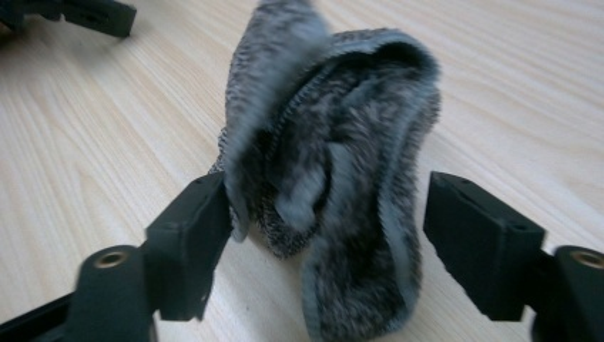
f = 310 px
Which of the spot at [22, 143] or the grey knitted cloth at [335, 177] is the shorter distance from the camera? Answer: The grey knitted cloth at [335, 177] is in front.
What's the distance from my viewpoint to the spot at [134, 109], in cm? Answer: 19.8 centimetres, roughly.
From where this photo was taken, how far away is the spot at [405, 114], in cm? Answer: 10.3 centimetres, roughly.
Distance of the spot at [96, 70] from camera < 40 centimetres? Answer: Yep.
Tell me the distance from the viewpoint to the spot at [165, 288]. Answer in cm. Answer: About 6.6 centimetres from the camera.
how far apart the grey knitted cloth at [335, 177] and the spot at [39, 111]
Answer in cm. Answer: They're about 21.9 centimetres apart.
